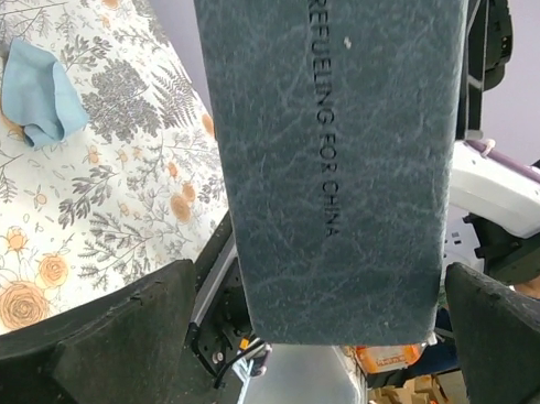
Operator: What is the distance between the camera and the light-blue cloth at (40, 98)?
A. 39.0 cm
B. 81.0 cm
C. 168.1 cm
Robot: A
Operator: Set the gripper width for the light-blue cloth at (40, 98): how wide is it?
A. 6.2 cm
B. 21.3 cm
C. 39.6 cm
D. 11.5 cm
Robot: A
